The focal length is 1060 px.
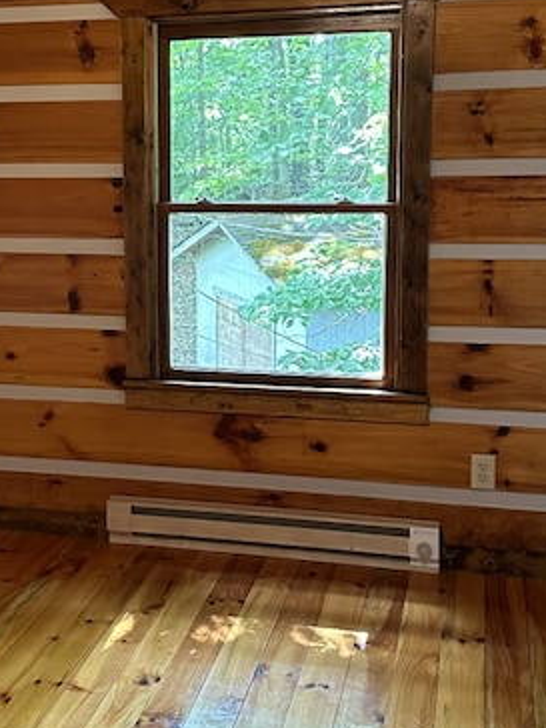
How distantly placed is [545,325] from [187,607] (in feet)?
4.80

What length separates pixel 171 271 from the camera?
12.4ft

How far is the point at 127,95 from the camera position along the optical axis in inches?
141

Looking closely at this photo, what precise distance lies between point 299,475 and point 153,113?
1.36 meters

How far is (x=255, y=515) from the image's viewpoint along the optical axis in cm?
379

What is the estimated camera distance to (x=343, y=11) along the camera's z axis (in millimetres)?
3443

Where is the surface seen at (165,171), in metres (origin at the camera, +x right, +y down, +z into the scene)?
(-0.38, -0.68, 3.69)

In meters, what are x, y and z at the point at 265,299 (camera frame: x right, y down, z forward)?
(-0.03, -0.23, 3.72)

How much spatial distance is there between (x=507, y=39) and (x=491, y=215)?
0.55 metres

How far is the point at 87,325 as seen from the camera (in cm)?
383

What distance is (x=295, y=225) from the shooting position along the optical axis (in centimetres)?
364

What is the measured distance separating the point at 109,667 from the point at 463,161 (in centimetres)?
191

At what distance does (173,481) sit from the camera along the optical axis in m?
3.88

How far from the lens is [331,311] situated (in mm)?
3705

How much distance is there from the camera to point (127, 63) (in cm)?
357

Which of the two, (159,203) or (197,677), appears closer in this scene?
(197,677)

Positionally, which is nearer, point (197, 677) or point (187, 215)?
point (197, 677)

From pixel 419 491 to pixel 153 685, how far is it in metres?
1.19

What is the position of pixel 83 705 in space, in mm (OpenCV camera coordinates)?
(-513, 907, 2883)

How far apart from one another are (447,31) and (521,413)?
126 cm
